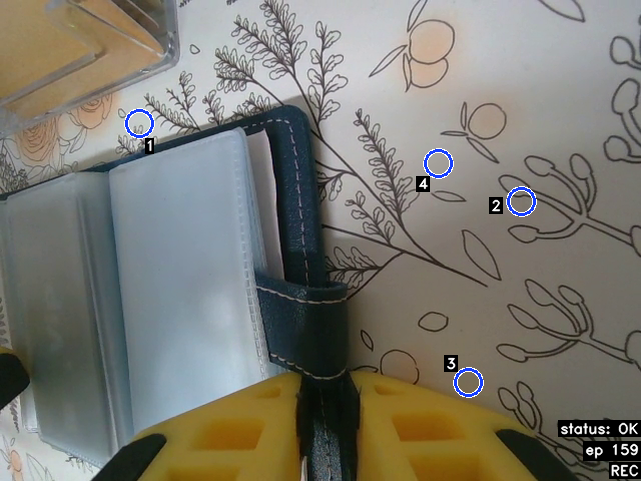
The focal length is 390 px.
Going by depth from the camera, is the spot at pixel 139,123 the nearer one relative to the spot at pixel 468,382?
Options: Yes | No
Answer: No
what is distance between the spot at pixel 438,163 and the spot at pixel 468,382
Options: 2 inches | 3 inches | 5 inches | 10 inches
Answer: 2 inches
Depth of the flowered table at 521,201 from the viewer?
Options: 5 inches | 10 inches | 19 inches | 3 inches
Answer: 3 inches
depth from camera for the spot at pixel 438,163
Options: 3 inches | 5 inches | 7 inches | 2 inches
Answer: 3 inches
